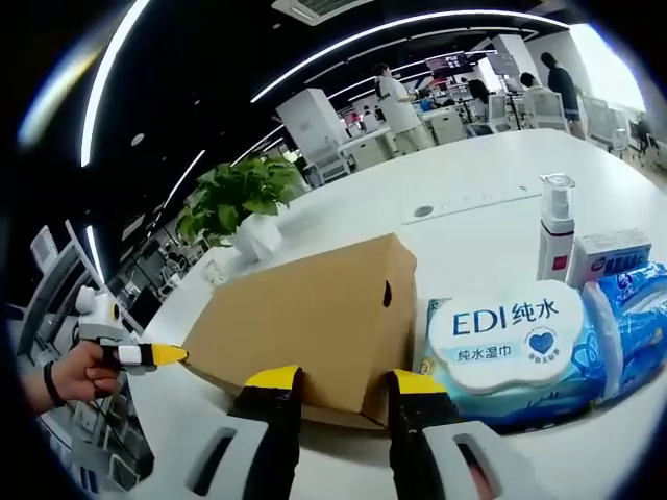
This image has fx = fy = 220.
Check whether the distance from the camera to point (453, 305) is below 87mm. No.
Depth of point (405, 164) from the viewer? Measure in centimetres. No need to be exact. Close to 72cm.
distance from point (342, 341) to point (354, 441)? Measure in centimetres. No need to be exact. Roughly 11cm.
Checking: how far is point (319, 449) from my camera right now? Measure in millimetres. Around 151mm.
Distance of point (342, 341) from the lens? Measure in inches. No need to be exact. It's roughly 5in from the lens.
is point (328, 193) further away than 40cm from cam Yes.
